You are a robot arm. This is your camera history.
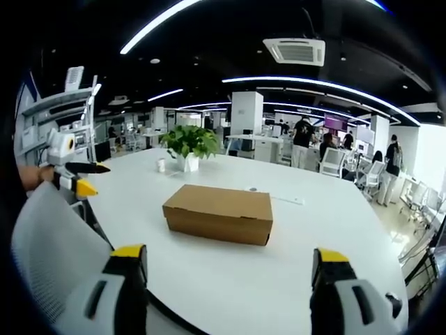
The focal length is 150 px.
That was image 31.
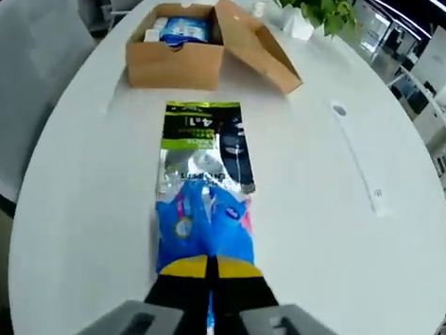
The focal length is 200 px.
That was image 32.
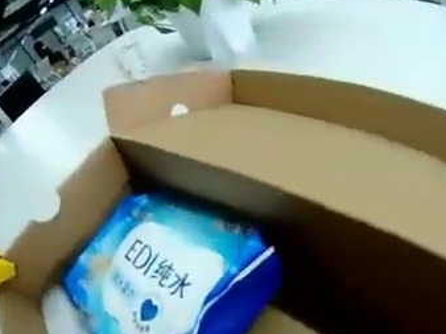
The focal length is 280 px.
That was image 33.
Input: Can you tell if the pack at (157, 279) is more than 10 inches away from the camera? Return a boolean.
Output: false
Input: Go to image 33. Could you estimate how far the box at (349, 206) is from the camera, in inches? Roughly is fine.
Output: 4 inches
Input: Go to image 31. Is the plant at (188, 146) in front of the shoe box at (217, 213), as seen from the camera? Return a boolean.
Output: false
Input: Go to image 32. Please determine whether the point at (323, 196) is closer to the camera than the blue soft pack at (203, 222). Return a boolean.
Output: false
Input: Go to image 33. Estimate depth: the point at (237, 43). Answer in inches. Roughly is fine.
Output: 20 inches
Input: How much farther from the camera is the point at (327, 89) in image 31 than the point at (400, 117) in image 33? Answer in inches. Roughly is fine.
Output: 135 inches
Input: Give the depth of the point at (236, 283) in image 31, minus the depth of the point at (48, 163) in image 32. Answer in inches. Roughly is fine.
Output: 2 inches
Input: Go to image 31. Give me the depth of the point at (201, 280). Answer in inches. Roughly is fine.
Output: 10 inches
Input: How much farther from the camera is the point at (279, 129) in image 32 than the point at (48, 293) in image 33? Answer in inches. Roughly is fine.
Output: 6 inches
